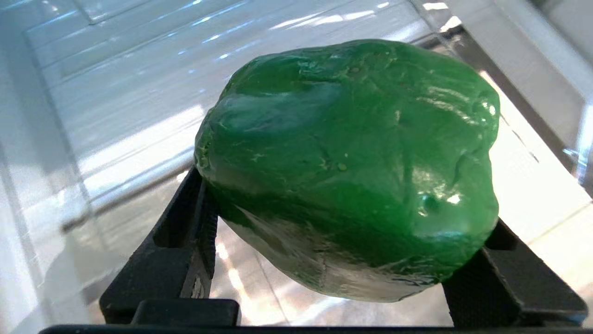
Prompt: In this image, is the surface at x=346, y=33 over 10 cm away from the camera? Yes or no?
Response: yes

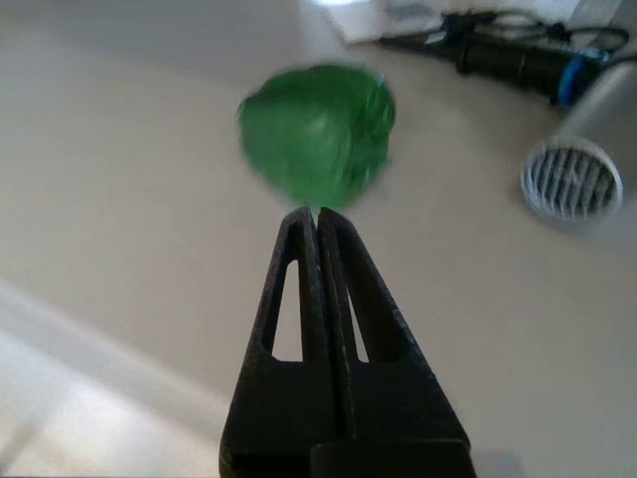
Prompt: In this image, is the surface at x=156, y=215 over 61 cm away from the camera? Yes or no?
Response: no

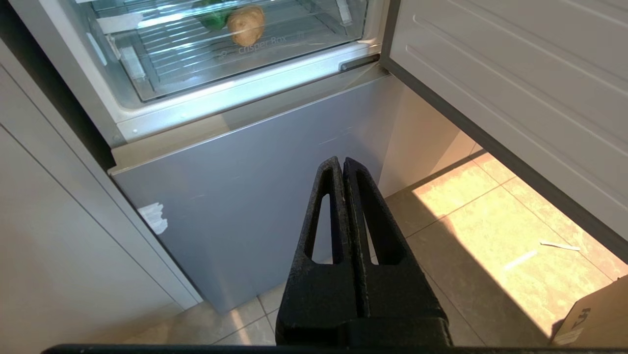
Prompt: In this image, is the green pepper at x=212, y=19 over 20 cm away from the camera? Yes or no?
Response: yes

